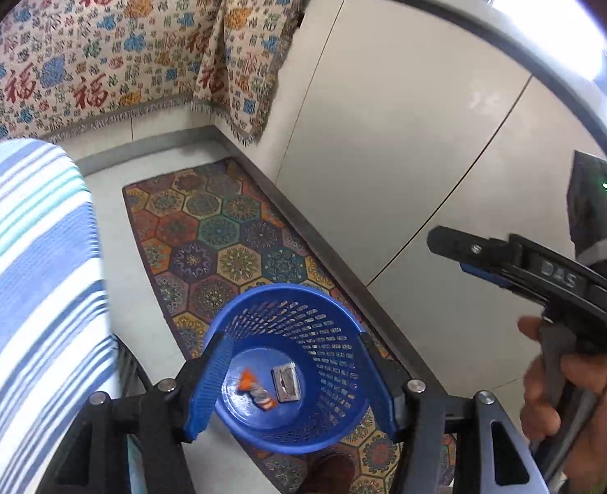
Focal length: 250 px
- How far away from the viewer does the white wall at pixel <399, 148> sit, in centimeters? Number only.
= 44.1
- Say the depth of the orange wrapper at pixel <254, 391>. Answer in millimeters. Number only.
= 457
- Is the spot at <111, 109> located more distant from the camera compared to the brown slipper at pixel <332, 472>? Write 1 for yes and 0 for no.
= 1
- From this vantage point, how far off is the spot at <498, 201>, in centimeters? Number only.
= 32.7
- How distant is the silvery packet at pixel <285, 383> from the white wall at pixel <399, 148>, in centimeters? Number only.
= 53.5
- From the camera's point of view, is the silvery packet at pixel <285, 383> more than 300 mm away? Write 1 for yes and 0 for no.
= 1
